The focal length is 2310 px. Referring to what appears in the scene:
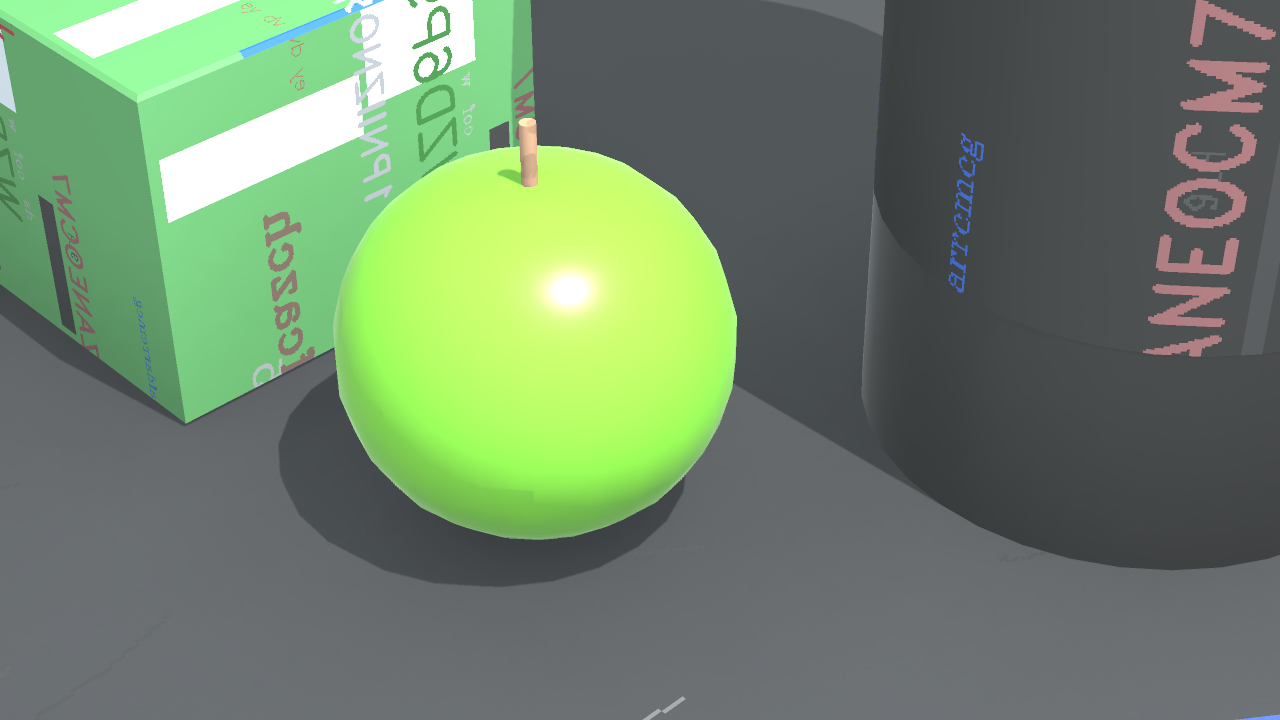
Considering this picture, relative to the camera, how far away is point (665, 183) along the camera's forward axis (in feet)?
1.45

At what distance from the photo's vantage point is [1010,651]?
13.25 inches

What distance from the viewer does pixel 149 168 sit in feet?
1.15

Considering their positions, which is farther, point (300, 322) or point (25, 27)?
point (300, 322)

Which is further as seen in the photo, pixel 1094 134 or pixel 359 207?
pixel 359 207

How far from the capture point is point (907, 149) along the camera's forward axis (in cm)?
34.1

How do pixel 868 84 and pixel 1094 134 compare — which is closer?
pixel 1094 134

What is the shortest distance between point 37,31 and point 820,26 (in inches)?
7.39

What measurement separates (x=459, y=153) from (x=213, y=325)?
5.4cm

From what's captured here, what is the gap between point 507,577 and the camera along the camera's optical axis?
35.0cm

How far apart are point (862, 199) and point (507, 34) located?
3.20 inches

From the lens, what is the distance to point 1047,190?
12.59 inches

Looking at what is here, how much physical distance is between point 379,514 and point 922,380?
87mm

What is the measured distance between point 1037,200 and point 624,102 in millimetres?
160

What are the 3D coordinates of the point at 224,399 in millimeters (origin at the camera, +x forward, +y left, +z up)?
(384, 69, -7)

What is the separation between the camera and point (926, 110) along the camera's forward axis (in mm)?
332

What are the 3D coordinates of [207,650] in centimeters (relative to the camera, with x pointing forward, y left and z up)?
(33.8, 6.3, -4.2)

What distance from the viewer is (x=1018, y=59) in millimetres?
312

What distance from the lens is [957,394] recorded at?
35.0cm

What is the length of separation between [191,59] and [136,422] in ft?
0.21

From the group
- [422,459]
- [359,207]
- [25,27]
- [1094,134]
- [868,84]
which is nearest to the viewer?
[1094,134]

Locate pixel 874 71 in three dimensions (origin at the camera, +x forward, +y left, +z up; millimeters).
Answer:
(477, -48, 60)

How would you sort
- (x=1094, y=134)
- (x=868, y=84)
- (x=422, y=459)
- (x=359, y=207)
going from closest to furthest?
(x=1094, y=134) < (x=422, y=459) < (x=359, y=207) < (x=868, y=84)
